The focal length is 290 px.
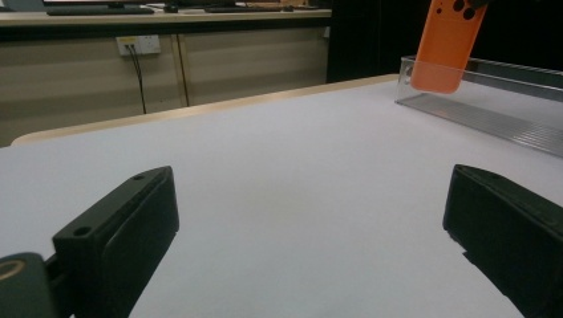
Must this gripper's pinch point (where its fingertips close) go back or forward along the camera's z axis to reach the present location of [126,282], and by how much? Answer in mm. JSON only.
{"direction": "back", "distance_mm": 46}

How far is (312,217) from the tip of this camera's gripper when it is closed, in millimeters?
129

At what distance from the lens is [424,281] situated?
0.183 metres

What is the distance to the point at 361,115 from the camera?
17.20 inches

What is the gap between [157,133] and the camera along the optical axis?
0.371 m

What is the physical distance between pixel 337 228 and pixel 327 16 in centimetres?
158.5

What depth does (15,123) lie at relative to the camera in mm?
1146

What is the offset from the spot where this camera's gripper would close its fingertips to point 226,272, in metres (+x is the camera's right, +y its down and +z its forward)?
(-0.046, 0.067, 0.076)

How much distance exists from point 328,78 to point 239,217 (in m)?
1.440

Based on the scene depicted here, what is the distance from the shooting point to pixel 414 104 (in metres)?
0.457

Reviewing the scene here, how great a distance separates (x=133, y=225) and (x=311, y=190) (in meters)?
0.209

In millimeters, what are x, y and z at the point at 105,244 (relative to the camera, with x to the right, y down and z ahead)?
(-38, 18, 61)

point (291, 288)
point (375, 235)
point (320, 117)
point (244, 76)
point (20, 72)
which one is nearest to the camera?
point (291, 288)

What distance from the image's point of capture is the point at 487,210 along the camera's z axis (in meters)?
0.073

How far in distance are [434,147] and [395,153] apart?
0.181 ft

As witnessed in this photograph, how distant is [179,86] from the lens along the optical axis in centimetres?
145.3

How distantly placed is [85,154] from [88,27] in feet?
3.609

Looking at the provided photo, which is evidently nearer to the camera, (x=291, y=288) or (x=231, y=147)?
(x=291, y=288)

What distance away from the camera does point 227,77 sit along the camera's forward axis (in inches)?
62.26

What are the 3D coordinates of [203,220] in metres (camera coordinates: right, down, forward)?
(-0.063, 0.050, 0.232)

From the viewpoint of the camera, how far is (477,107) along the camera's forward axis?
38.3 centimetres

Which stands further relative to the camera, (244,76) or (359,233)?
(244,76)

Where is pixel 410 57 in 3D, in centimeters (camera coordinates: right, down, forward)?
(20.7, -16.3, 46.0)

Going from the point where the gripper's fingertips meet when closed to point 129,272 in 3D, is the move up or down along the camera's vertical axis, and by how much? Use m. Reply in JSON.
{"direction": "down", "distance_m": 0.020}

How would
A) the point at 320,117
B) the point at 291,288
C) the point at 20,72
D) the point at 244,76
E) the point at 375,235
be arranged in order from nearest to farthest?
the point at 291,288
the point at 375,235
the point at 320,117
the point at 20,72
the point at 244,76

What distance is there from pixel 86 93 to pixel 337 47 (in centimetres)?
118.8
